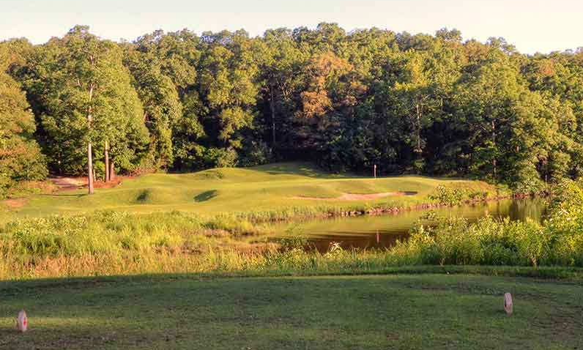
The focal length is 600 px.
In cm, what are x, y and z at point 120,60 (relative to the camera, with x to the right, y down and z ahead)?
(-2267, -1520, 7863)

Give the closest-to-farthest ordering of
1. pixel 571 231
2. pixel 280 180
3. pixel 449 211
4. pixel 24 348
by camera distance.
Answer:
1. pixel 24 348
2. pixel 571 231
3. pixel 449 211
4. pixel 280 180

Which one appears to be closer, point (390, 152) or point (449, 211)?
point (449, 211)

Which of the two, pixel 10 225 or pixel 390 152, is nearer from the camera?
pixel 10 225

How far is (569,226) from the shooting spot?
55.8 feet

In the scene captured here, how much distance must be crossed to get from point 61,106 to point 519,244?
1819 inches

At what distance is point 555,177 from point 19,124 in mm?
50438

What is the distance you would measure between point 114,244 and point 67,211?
14652 millimetres

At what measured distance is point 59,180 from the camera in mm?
66685

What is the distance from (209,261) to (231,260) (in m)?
1.02

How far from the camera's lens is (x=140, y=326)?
899 centimetres

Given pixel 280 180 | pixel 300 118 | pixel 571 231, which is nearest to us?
pixel 571 231

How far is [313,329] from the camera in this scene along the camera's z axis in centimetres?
886

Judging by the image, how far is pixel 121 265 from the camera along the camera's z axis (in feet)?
62.7

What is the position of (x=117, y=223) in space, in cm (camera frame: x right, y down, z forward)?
(-877, 245, 2992)

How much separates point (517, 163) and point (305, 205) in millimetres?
24233

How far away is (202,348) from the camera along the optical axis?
7.81m

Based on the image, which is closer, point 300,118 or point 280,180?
point 280,180

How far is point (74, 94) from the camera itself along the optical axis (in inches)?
2067

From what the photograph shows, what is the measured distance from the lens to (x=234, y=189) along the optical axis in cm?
5082

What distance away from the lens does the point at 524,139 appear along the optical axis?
58747 mm

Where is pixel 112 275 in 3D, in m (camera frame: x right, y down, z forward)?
(-4.48, 2.52, 14.83)

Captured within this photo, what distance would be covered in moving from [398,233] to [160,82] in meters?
49.5
